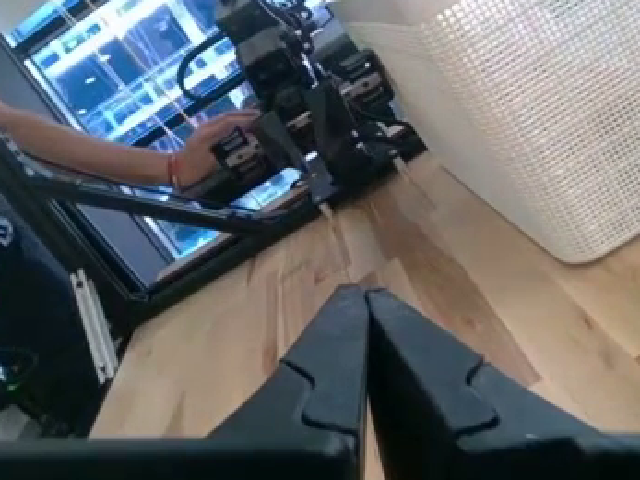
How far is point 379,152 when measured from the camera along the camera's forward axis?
765 millimetres

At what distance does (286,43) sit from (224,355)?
1.004ft

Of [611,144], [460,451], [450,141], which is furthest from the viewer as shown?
[450,141]

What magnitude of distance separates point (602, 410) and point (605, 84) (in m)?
0.18

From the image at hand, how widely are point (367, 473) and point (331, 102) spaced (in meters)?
0.34

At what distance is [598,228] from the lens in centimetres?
37.9

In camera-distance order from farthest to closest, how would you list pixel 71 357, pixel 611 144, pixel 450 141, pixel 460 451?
pixel 71 357
pixel 450 141
pixel 611 144
pixel 460 451

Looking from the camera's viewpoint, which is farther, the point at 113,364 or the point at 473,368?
the point at 113,364

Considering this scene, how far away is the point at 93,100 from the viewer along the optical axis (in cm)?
360.1

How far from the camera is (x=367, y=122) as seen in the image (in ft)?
2.54

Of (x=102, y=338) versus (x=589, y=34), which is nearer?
(x=589, y=34)

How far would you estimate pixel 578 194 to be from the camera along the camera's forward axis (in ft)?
1.20

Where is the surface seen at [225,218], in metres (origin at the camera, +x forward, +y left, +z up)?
(0.774, 0.121, 0.028)

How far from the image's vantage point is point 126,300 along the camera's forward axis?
80.9cm

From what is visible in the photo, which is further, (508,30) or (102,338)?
(102,338)

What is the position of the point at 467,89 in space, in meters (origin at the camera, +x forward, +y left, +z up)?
(0.332, -0.083, 0.084)

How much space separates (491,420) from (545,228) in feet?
1.17

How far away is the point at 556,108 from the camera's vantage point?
0.34 metres

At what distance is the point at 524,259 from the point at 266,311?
11.04 inches

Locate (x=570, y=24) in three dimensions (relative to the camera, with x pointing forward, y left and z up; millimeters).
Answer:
(318, -136, 116)

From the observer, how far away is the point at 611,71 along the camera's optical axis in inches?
13.12

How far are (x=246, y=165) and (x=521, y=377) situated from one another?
1.174ft

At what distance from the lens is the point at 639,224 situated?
0.38m
